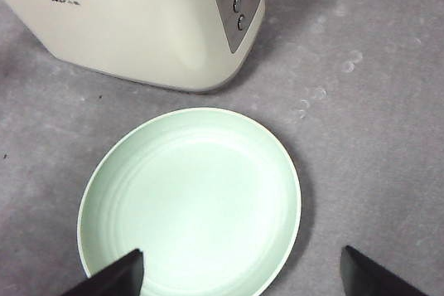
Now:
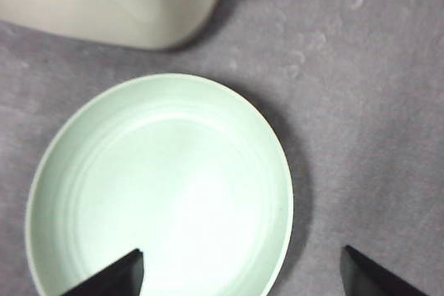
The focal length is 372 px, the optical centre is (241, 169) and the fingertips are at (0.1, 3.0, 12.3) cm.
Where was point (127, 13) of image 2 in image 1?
[178, 61]
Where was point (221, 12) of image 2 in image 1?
[246, 70]
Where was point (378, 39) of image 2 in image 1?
[366, 94]
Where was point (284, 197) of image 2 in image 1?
[293, 203]
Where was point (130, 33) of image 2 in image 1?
[177, 77]
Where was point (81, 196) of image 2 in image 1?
[124, 199]
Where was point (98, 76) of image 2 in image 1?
[144, 110]
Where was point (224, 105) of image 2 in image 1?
[249, 132]
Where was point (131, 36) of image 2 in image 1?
[177, 79]
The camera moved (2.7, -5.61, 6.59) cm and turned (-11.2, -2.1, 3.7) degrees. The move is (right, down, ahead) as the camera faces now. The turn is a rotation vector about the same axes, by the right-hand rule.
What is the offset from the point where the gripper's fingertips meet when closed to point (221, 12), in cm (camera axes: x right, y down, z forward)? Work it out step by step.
In image 1: (246, 70)
Lens distortion: small
Without the rotation = (246, 70) rotated by (11.2, 2.1, -3.7) degrees = (251, -14)
Parallax in x = 251 − 221 = 30 px
Pixels from centre = 251 − 241 = 10 px
Depth = (focal length × move right − pixels from centre × move ahead) ÷ parallax = (372 × 2.7 − 10 × 6.59) ÷ 30 = (1004.4 − 65.9) ÷ 30 = 938.5 ÷ 30 = 31.3 cm
Right of the camera = (x − centre x) × depth ÷ focal length = (221 − 241) × 31.3 ÷ 372 = -1.7 cm
Down from the camera = (y − centre y) × depth ÷ focal length = (12 − 169) × 31.3 ÷ 372 = -13.2 cm
Offset = (right, down, depth) − fingertips = (-1.7, -13.2, 31.3) − (0.1, 3.0, 12.3) = (-1.8, -16.2, 19.0) cm
Would the fingertips close on that exact spot? no
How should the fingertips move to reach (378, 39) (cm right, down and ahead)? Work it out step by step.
In image 1: (366, 94)
Lens distortion: small
Without the rotation = (366, 94) rotated by (11.2, 2.1, -3.7) degrees = (382, 3)
Parallax in y = 3 − 39 = -36 px
Pixels from centre = 3 − 169 = -166 px
Depth = (focal length × move down − pixels from centre × move ahead) ÷ parallax = (372 × (-5.61) − (-166) × 6.59) ÷ (-36) = (-2086.92 − (-1093.94)) ÷ (-36) = -992.98 ÷ (-36) = 27.6 cm
Right of the camera = (x − centre x) × depth ÷ focal length = (378 − 241) × 27.6 ÷ 372 = 10.2 cm
Down from the camera = (y − centre y) × depth ÷ focal length = (39 − 169) × 27.6 ÷ 372 = -9.6 cm
Offset = (right, down, depth) − fingertips = (10.2, -9.6, 27.6) − (0.1, 3.0, 12.3) = (10.1, -12.6, 15.3) cm
Would the fingertips close on that exact spot? no
